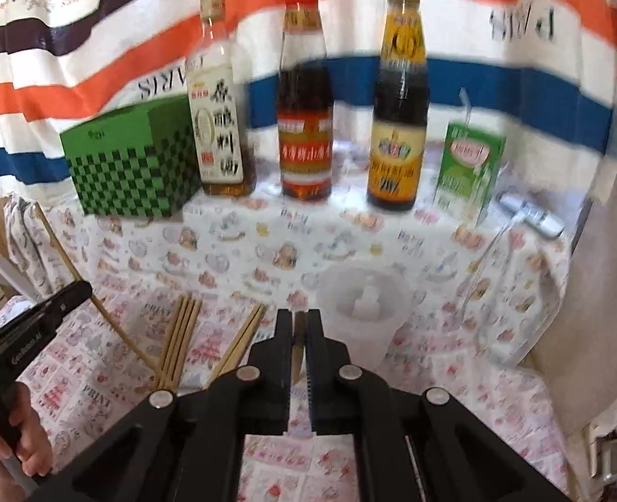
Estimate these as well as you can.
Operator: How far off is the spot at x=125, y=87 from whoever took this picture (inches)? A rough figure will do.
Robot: I'd estimate 12 inches.
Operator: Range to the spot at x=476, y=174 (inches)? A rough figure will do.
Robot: Approximately 10 inches.
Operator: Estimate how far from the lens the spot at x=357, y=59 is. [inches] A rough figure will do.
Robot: Approximately 10 inches.
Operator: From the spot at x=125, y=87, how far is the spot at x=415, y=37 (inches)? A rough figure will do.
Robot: Around 16 inches.
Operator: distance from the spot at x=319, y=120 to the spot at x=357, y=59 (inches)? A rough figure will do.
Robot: It's about 3 inches.
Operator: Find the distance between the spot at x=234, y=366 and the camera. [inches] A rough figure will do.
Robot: 12 inches, roughly.
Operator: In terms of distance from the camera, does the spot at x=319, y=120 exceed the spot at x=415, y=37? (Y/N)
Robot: Y.
